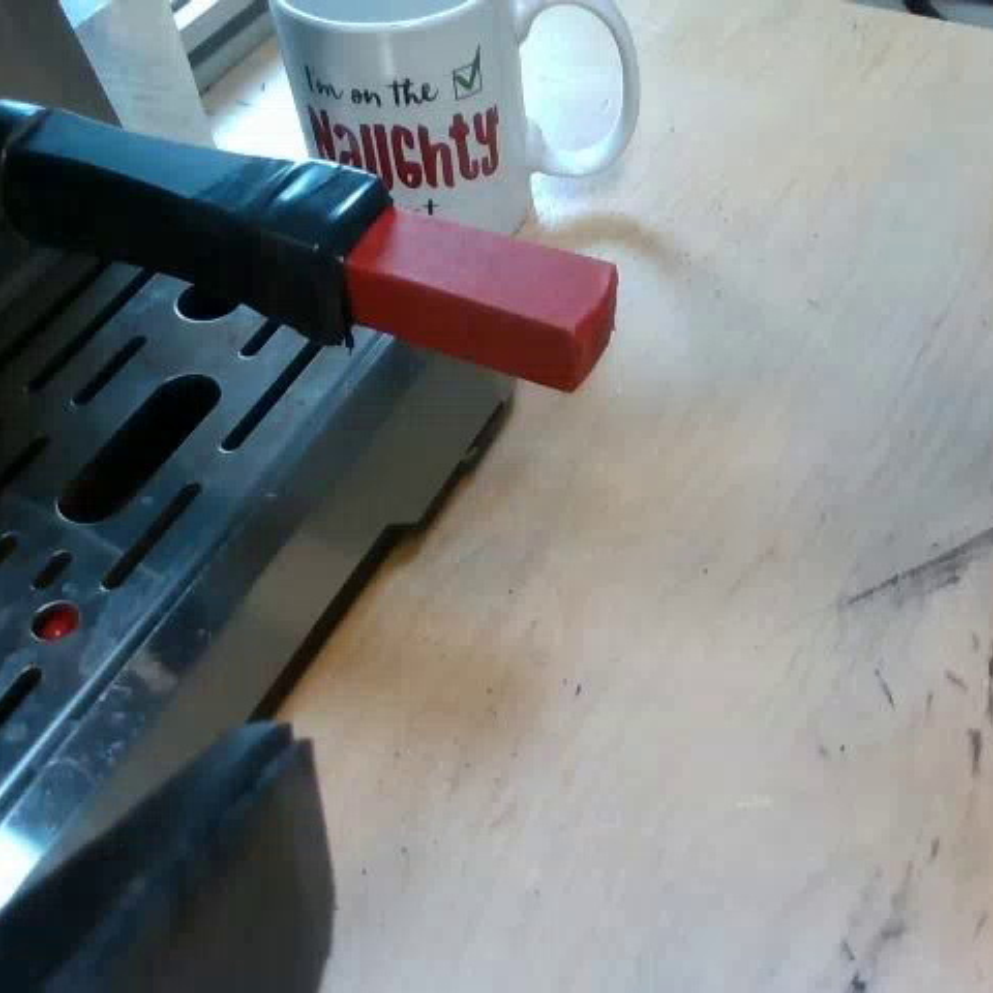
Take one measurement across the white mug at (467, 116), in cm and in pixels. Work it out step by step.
Real size: about 12.1 cm
Opposite edges: (301, 116), (636, 116)
Apparent size = 636 - 301 = 335 px
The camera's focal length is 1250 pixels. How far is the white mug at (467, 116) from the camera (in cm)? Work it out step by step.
Depth = focal length * real size / apparent size = 1250 * 12.1 / 335 = 45.1 cm
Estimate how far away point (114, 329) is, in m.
0.361
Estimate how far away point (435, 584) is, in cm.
37.2
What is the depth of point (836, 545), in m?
0.380
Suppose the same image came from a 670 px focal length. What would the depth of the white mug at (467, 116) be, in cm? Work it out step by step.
Depth = focal length * real size / apparent size = 670 * 12.1 / 335 = 24.2 cm
